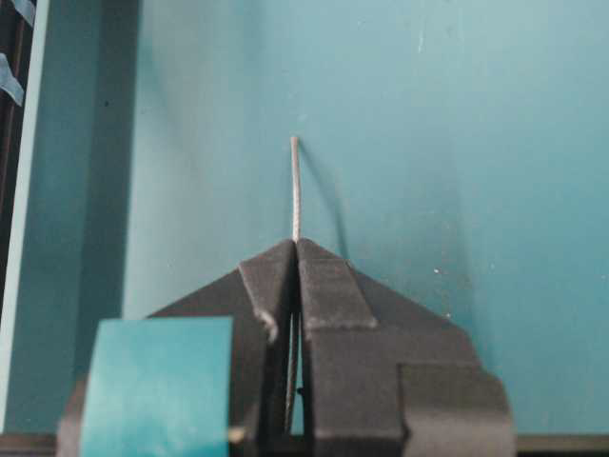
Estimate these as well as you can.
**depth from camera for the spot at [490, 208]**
Approximately 18.7 centimetres.

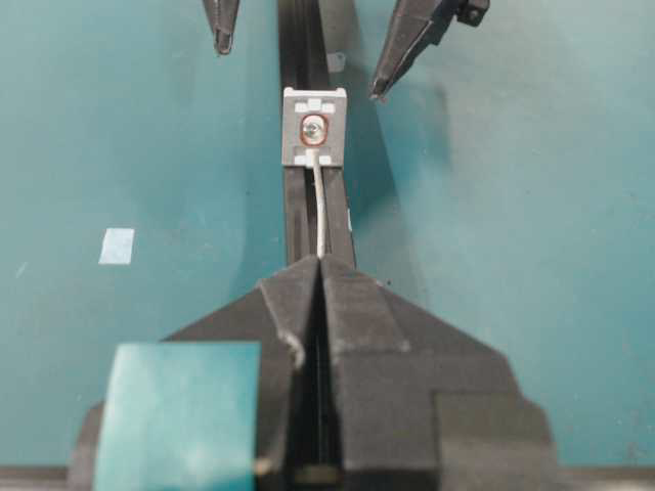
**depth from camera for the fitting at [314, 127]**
Approximately 20.0 centimetres.

